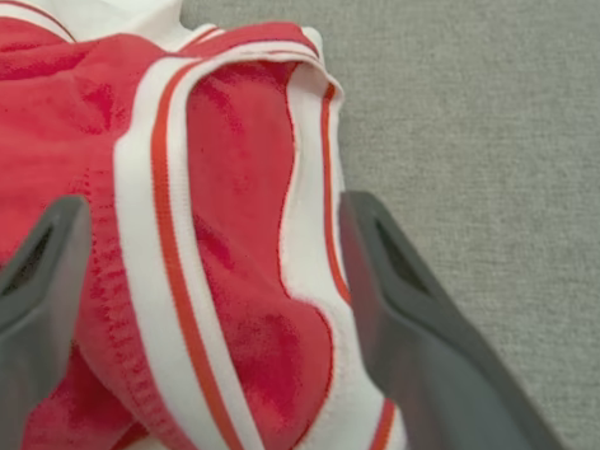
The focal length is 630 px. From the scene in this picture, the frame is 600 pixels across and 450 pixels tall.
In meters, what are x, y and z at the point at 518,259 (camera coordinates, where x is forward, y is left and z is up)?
(0.200, -0.063, -0.010)

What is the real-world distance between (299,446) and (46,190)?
3.12 inches

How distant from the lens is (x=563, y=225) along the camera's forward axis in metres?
0.206

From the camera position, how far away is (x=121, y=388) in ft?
0.436

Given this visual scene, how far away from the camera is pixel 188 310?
0.424 feet

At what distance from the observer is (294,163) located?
19.0cm

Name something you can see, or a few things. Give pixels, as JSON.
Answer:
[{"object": "white-and-red striped band", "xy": [192, 253]}]

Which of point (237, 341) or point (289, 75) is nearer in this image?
point (237, 341)

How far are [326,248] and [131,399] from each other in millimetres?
69

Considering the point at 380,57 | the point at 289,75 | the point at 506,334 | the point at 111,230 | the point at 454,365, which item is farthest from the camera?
the point at 380,57

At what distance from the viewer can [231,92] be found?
172 millimetres

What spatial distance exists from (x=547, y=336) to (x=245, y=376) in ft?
0.297

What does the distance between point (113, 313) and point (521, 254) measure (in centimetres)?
12.7

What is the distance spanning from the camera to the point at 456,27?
275 mm

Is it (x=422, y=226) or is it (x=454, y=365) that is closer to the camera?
(x=454, y=365)

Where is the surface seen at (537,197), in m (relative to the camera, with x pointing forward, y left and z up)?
(0.214, -0.074, 0.009)

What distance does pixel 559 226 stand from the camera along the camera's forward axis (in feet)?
0.677

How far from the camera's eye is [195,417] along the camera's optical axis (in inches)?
5.27
